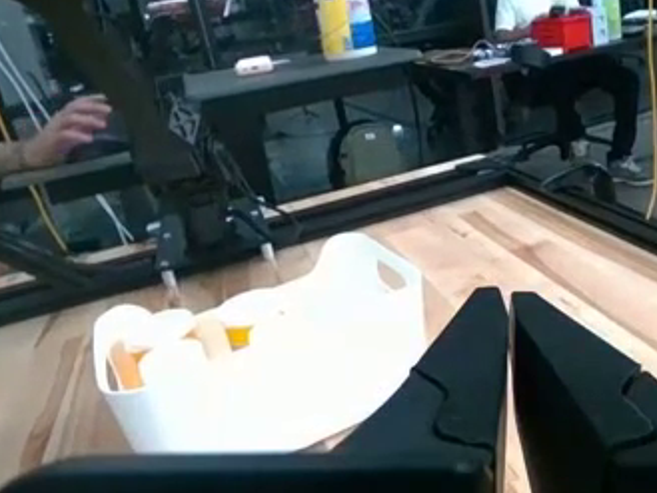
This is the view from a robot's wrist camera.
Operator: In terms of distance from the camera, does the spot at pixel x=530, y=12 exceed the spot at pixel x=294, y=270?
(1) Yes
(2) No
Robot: 1
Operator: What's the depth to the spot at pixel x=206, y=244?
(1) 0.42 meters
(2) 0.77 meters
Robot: 2
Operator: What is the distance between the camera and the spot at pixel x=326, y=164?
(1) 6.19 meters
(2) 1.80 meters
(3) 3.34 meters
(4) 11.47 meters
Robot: 3
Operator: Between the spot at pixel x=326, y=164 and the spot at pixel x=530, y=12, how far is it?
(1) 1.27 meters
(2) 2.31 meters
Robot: 1
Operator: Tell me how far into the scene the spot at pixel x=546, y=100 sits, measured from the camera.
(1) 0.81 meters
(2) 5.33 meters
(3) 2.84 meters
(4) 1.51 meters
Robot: 3
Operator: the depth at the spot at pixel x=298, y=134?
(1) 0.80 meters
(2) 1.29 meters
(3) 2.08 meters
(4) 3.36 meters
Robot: 4
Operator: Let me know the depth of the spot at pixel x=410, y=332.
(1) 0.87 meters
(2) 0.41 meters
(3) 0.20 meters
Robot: 2
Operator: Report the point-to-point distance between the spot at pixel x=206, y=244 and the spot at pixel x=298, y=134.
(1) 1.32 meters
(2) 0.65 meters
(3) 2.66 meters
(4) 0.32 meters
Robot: 3
